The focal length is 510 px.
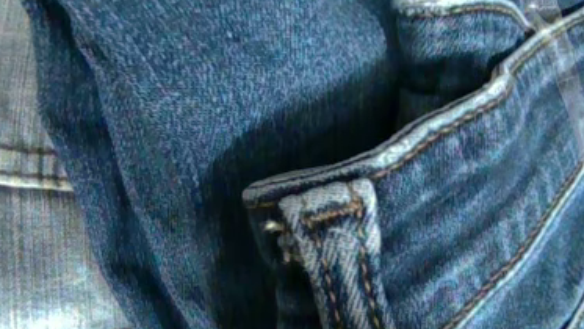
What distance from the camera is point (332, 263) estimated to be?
0.268ft

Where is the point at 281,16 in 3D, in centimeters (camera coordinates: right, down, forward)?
(-0.2, -3.0, 10.5)

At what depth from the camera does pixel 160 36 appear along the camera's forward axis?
9.5 centimetres

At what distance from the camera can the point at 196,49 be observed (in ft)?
0.32

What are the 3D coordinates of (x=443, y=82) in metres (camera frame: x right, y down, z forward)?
(0.037, -0.020, 0.122)

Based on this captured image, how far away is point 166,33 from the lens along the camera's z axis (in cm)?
9.5

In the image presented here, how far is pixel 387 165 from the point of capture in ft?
0.31

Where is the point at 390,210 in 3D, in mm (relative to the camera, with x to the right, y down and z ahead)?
(18, 9, 94)

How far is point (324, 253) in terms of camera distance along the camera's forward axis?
0.268ft

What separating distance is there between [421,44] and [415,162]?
36mm

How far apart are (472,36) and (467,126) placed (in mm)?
30

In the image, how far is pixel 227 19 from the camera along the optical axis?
0.329 feet

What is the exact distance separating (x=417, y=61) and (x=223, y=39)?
0.157ft

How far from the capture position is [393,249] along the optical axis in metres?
0.09

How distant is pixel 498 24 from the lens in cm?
13.2
